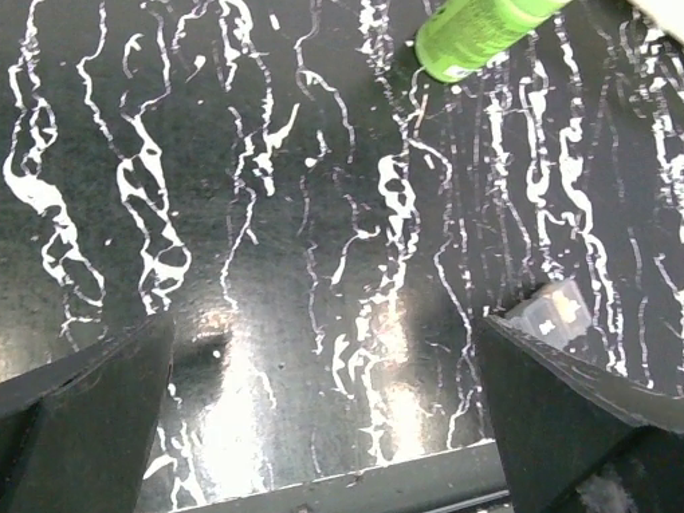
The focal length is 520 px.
Of the spot at pixel 518,43 and the spot at pixel 50,216, which is a longer way from the camera?
Answer: the spot at pixel 518,43
What depth would a depth sensor at the camera report for the spot at pixel 357,485?
Answer: 32.3 cm
Give me the direct distance from the spot at pixel 553,422 to the spot at pixel 531,422.
Answer: 1.1 cm
is the spot at pixel 553,422 more distant from the lens than the spot at pixel 110,245
Answer: no
Compare the depth of the spot at pixel 531,422 and the spot at pixel 204,283. Which is farther?
Answer: the spot at pixel 204,283
